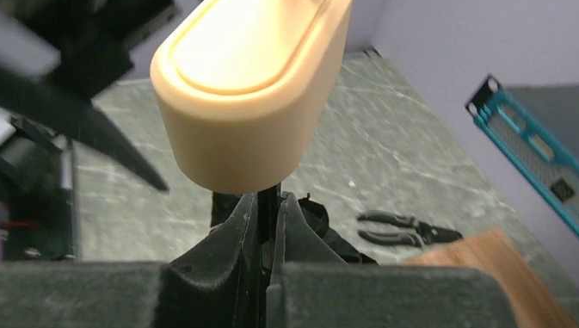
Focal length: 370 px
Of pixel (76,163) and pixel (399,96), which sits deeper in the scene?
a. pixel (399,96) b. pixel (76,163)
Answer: a
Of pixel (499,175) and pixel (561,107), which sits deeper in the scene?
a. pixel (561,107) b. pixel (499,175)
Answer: b
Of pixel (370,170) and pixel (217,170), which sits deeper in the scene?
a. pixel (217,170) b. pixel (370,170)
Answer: b
